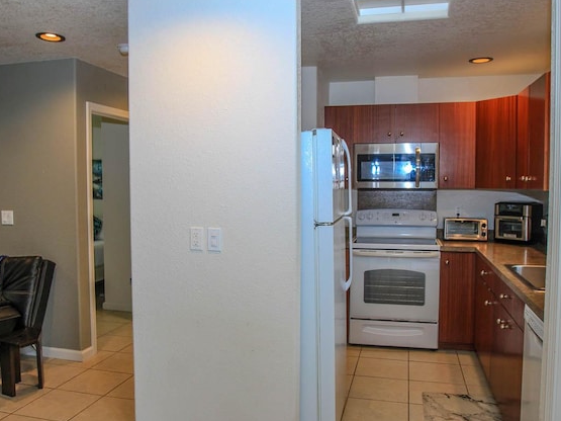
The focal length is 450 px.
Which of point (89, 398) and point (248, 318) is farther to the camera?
point (89, 398)

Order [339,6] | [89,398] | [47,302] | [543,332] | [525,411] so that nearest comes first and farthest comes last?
[543,332]
[525,411]
[339,6]
[89,398]
[47,302]

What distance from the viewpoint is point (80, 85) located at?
11.9ft

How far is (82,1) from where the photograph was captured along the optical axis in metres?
2.48

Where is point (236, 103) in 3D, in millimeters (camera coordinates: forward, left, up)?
(2096, 205, 493)

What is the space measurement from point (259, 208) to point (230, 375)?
82 cm

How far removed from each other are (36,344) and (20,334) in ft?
0.51

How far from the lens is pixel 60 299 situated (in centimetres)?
372

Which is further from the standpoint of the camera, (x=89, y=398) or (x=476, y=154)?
(x=476, y=154)

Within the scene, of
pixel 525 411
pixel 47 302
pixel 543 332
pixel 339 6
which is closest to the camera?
pixel 543 332

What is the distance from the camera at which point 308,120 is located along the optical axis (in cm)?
383

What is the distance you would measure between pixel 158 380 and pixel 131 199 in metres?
0.92

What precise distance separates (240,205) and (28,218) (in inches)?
99.1

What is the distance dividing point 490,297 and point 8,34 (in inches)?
144

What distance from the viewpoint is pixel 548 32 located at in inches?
115

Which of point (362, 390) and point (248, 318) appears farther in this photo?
point (362, 390)

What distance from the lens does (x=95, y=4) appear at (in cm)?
251

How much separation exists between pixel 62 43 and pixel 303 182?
2.13 meters

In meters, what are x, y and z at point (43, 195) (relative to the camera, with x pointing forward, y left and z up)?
(3.71, 1.93, 0.12)

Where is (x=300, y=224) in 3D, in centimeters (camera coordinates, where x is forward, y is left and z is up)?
(222, -10, -7)

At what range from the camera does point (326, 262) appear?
2338mm

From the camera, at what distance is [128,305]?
16.4 ft

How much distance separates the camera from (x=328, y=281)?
92.4 inches
